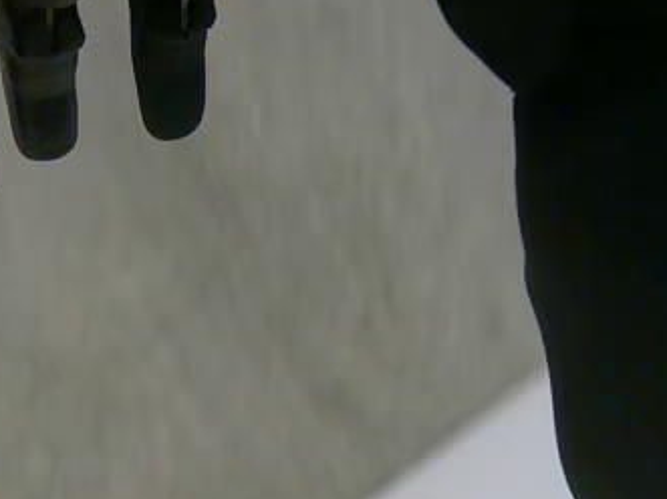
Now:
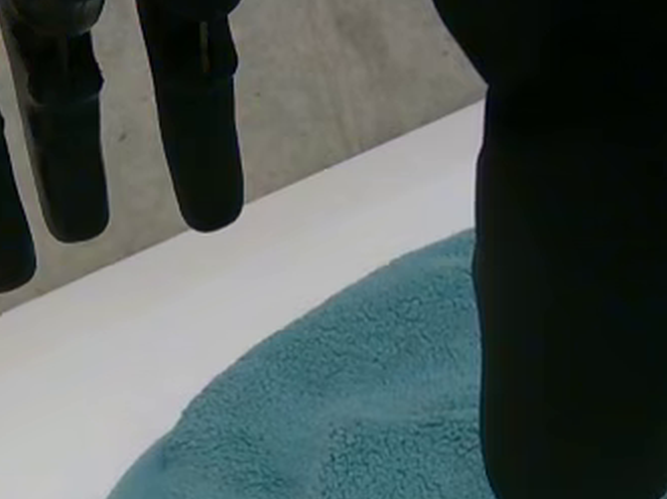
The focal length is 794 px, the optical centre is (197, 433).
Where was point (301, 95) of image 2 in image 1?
[291, 472]
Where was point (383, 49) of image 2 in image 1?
[361, 410]
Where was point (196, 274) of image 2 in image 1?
out of view
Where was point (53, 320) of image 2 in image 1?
out of view
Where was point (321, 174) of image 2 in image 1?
out of view
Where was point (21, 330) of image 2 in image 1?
out of view
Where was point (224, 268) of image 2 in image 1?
out of view
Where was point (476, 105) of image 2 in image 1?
[465, 438]
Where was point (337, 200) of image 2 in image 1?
out of view
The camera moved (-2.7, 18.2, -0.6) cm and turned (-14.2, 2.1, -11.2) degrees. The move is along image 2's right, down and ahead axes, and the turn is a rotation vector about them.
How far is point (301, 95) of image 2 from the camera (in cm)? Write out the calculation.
Same point in image 1: (291, 472)
Lens distortion: small
Without the rotation = (291, 472) rotated by (14.2, -2.1, 11.2) degrees = (273, 290)
Parallax in y = 290 - 95 = 195 px
Pixels from centre = 290 - 433 = -143 px
Depth = (focal length * move down - pixels from centre * move ahead) / parallax = (794 * 18.2 - (-143) * (-0.6)) / 195 = (14450.8 - 85.8) / 195 = 14365 / 195 = 73.7 cm
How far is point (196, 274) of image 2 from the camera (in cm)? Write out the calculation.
Same point in image 1: out of view, so can't triangulate
Depth by eye: about 64.6 cm
